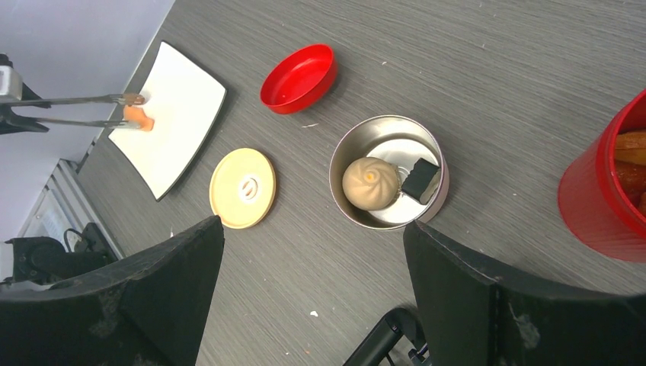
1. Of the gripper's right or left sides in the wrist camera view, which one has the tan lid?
left
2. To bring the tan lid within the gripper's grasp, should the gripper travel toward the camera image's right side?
no
